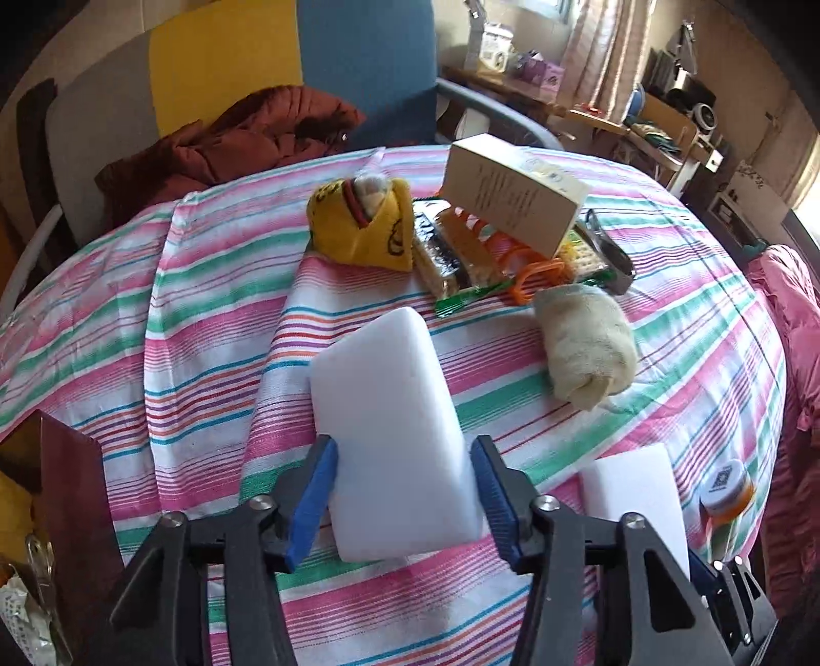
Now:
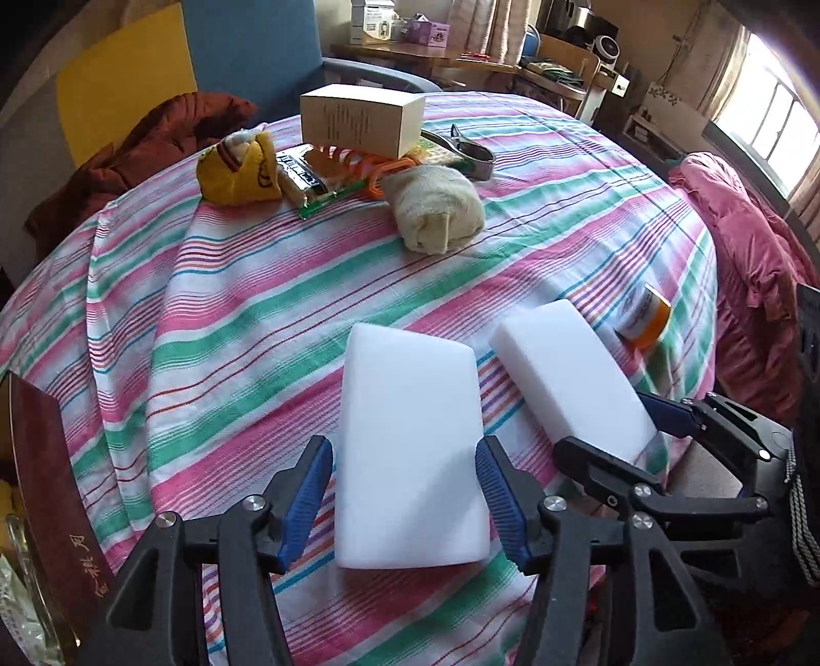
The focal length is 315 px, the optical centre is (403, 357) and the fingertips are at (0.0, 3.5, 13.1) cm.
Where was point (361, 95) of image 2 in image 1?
[520, 164]
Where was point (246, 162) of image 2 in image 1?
[378, 218]
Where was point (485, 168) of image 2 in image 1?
[627, 284]
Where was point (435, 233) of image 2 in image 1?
[592, 394]
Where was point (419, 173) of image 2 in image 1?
[582, 301]
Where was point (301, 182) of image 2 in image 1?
[441, 262]
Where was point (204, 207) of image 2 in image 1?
[313, 260]
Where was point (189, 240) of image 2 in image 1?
[294, 312]
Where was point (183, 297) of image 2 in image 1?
[287, 402]
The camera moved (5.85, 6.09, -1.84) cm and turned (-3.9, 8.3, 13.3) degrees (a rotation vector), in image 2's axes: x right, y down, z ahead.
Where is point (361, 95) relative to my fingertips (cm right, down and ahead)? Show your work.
In image 1: (520, 164)
Lens distortion: too large to triangulate
Depth by eye ≈ 18.6 cm
Right of the camera ≈ -3.4 cm
Down from the camera ≈ -21.1 cm
From the fingertips = (right, down, depth) - fingertips = (-3.4, -21.1, 18.6) - (0.0, 3.5, 13.1) = (-3.4, -24.6, 5.5) cm
Would the fingertips close on that exact spot? no
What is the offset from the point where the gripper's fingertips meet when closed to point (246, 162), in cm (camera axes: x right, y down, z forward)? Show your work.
In image 1: (378, 218)
Lens distortion: too large to triangulate
Depth by eye ≈ 18.1 cm
Right of the camera ≈ -11.7 cm
Down from the camera ≈ -14.6 cm
From the fingertips = (right, down, depth) - fingertips = (-11.7, -14.6, 18.1) - (0.0, 3.5, 13.1) = (-11.7, -18.1, 5.0) cm
Would the fingertips close on that exact spot? no
